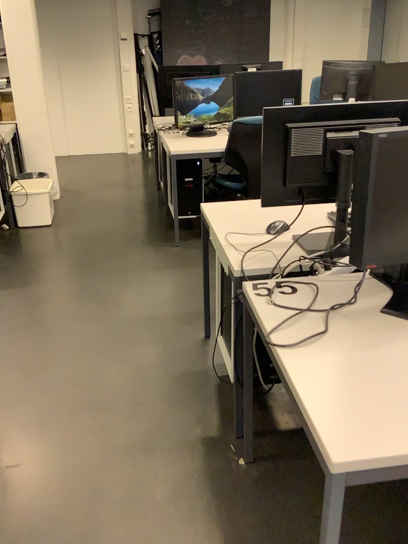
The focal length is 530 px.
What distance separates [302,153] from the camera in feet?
6.12

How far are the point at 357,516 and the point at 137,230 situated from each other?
2.94 metres

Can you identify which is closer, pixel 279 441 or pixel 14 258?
pixel 279 441

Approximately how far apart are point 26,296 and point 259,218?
1705 millimetres

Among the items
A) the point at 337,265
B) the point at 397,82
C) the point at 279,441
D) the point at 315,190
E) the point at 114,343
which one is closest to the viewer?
the point at 337,265

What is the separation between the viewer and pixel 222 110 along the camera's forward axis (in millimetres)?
4219

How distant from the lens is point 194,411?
7.47 ft

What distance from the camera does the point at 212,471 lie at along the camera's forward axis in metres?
1.97

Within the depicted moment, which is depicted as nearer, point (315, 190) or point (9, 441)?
point (315, 190)

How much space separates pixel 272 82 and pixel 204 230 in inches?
83.5

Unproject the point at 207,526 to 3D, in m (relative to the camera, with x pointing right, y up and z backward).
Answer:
(0.01, -0.82, -1.75)

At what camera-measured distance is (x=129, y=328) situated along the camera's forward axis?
292cm

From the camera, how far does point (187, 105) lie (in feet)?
13.5

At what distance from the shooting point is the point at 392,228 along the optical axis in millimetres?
1434

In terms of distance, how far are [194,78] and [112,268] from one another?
163 cm

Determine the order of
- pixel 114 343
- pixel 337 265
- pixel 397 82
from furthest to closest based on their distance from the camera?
pixel 397 82 > pixel 114 343 > pixel 337 265

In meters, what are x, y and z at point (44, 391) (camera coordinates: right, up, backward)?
(-0.72, -0.54, -2.41)

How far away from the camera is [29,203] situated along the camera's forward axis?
14.8 ft

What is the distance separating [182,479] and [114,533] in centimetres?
30

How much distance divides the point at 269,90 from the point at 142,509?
3395 mm

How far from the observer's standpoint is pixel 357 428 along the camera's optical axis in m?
1.09

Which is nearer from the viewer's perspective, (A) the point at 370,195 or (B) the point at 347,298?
(A) the point at 370,195

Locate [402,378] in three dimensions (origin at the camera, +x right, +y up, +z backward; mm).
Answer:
(459, -246, -1245)
